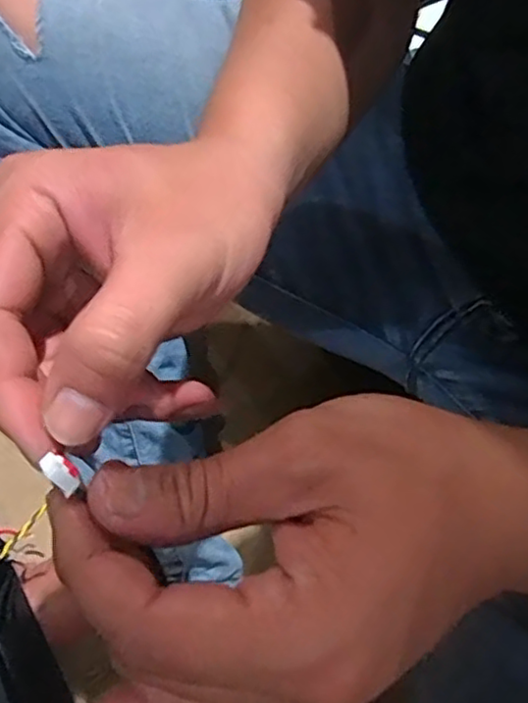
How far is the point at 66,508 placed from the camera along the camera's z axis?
0.173 meters

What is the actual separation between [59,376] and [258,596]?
0.076 meters

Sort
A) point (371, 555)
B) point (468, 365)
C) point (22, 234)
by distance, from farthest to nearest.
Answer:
point (468, 365) → point (22, 234) → point (371, 555)

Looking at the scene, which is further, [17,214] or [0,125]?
[0,125]

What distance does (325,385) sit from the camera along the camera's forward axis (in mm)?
514

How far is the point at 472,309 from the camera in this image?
0.392 m

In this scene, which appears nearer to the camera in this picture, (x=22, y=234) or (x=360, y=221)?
(x=22, y=234)

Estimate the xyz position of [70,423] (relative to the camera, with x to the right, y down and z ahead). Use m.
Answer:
(-0.053, 0.019, 0.178)

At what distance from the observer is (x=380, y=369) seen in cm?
49.2

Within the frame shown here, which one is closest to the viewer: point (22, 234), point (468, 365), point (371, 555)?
point (371, 555)

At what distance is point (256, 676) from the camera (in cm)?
14.8

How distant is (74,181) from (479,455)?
0.452 feet

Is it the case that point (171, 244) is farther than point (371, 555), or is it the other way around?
point (171, 244)

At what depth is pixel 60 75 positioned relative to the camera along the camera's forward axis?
1.417ft

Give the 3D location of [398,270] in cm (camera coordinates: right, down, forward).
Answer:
(8.7, -5.3, 43.0)

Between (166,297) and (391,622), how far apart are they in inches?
3.82

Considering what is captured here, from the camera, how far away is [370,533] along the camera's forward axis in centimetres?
16.2

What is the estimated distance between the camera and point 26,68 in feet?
1.426

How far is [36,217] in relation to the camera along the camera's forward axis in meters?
0.185

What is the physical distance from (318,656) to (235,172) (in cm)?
14.3

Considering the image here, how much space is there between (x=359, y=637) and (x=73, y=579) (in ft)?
0.228

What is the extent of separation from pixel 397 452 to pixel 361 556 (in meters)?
0.030

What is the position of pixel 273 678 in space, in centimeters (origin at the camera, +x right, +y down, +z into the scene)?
(0.2, 7.1, 14.9)
